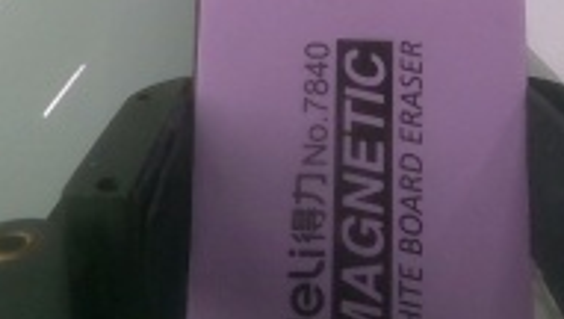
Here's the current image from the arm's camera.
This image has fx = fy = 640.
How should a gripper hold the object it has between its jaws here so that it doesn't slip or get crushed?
Firmly but gently, by opposite sides.
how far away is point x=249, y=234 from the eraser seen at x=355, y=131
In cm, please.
2
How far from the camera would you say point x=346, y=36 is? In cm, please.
8
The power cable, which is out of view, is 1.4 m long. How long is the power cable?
1.4 m
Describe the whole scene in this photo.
A purple item with dark printed lettering running sideways fills the middle of the view. Dark gripper-like parts sit on both sides of it, and the background is a plain pale grey-green surface with a short bright streak at the upper left.
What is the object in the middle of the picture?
It is a magnetic whiteboard eraser.
